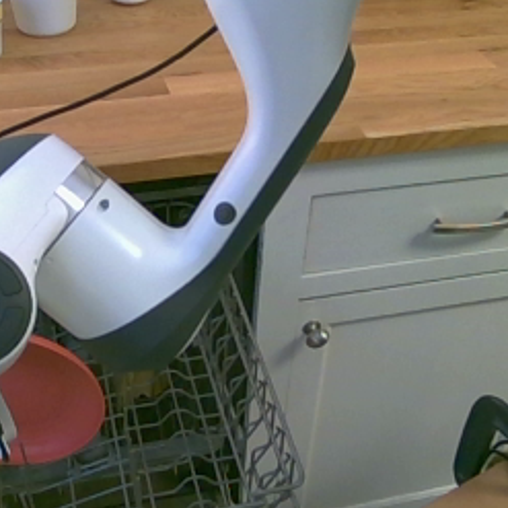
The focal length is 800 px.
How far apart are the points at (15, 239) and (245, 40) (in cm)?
17.0
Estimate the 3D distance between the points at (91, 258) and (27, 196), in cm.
5.5
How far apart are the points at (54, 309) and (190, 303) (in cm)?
8.8
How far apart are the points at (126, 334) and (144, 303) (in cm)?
2.3
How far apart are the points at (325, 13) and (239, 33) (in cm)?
4.7
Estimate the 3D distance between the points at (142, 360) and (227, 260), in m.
0.087
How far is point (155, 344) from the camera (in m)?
0.512
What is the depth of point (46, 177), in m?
0.498
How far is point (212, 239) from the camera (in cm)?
49.8
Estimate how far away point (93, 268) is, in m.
0.502
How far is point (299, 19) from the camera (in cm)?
42.8
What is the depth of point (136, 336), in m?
0.511
